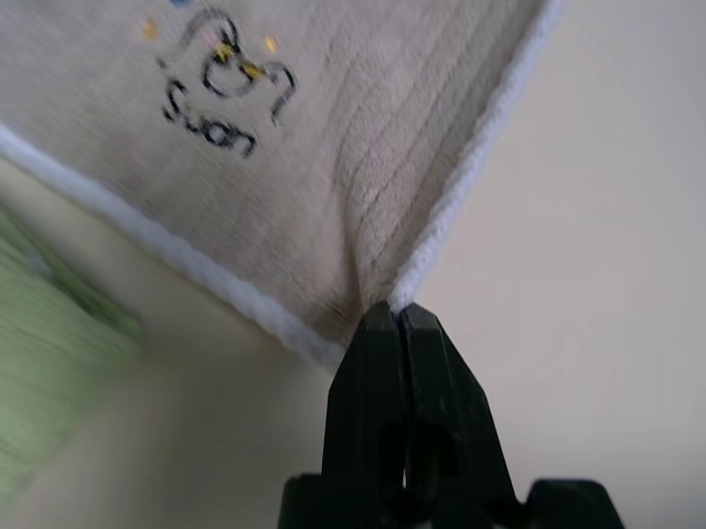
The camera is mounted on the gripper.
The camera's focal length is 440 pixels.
Along the viewing direction, how far away is the surface at (114, 116)? (Unit: inches) Roughly is fine.
=> About 7 inches.
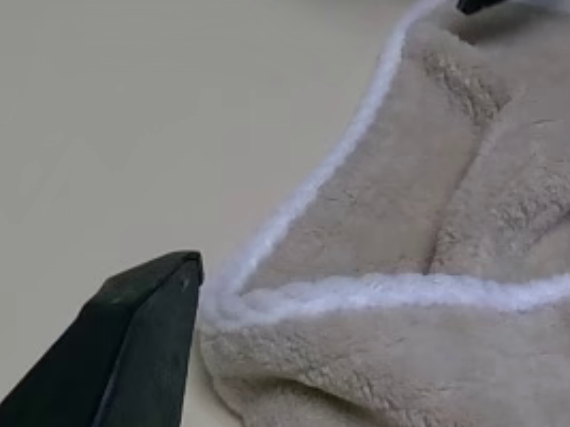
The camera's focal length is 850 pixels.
Along the viewing direction, how far away is the surface at (233, 48)? (Unit: inches) Roughly is fine.
=> About 15 inches.
